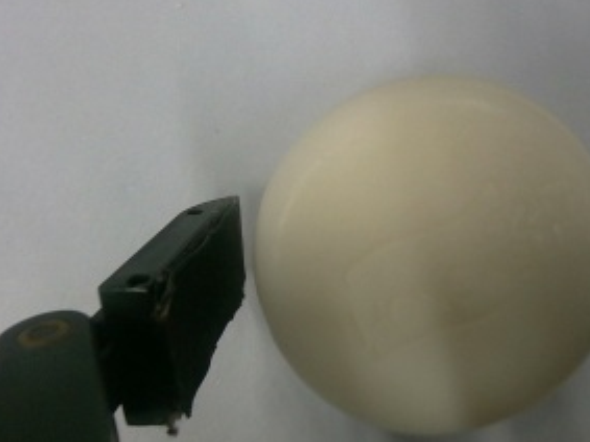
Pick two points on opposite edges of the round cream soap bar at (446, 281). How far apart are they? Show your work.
True size ≈ 6.1 cm
Opposite edges: (375, 91), (497, 417)
Size in the image = √((497 - 375)² + (417 - 91)²) = 348 px
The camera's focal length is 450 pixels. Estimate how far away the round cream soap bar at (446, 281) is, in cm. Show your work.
Depth = focal length × true size / size in the image = 450 × 6.1 / 348 = 7.9 cm
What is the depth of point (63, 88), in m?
0.11
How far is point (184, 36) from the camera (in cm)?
10.6
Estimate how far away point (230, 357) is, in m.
0.12
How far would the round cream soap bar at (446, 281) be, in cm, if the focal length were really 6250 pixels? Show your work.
Depth = focal length × true size / size in the image = 6250 × 6.1 / 348 = 109.6 cm
